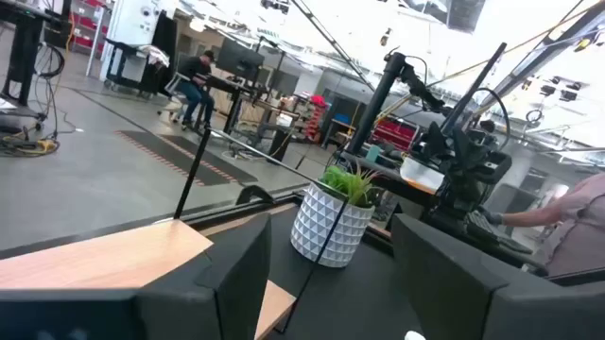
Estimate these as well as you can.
Q1. Using depth, how far is the spot at (x=249, y=131) from the spot at (x=160, y=261)?
Options: 10.8 meters | 3.8 meters | 2.3 meters | 6.4 meters
A1. 3.8 meters

Q2. Which is closest to the camera between the spot at (x=2, y=112) and the spot at (x=285, y=85)?
Options: the spot at (x=2, y=112) | the spot at (x=285, y=85)
A2. the spot at (x=2, y=112)

Q3. If I'm looking through this camera, how far away is the spot at (x=160, y=261)?
Options: 0.3 meters | 0.1 meters
A3. 0.3 meters

Q4. Could you estimate how far the spot at (x=58, y=275) is from the camera? Round it.
A4. 0.2 meters

Q5. What's the depth of the spot at (x=320, y=43) in this frame?
Options: 9.2 meters | 4.5 meters
A5. 4.5 meters

Q6. In this picture, how far from the camera is the spot at (x=128, y=80)?
Options: 6.4 meters | 15.7 meters | 4.1 meters | 10.0 meters
A6. 4.1 meters

Q7. how far away is the spot at (x=249, y=131) from the camera in this shot
Options: 4.0 meters | 1.9 meters
A7. 4.0 meters

Q8. dist the spot at (x=58, y=275) to the spot at (x=2, y=112)?
Options: 1.8 meters | 2.8 meters
A8. 2.8 meters

